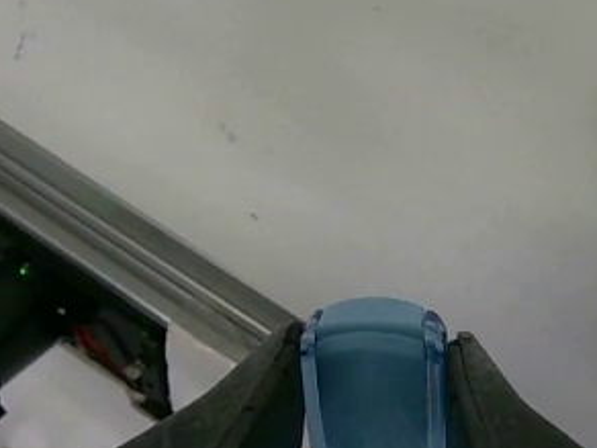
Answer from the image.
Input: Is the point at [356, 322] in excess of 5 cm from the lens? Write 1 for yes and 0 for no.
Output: 1
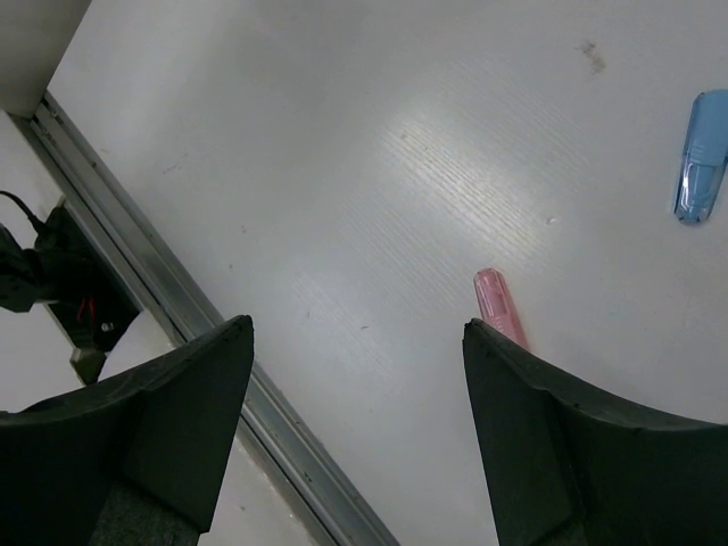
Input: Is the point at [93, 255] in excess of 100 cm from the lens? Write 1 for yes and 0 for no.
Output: 0
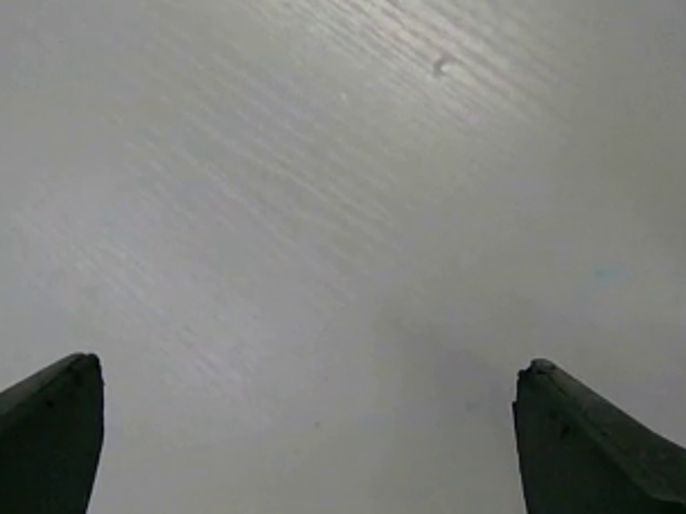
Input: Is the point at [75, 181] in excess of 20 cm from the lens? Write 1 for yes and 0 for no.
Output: 1
